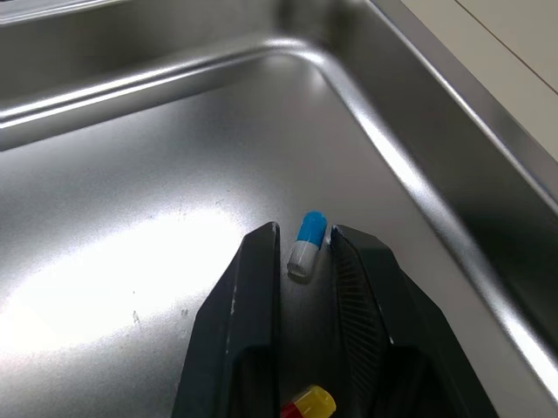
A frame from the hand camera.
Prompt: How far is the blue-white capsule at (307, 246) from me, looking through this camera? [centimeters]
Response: 10.1

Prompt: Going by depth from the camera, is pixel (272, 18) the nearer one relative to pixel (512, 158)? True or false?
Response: false

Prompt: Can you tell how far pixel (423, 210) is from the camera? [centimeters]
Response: 11.1

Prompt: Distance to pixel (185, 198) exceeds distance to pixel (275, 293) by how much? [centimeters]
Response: 4.1

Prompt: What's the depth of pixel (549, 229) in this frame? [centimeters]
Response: 8.7

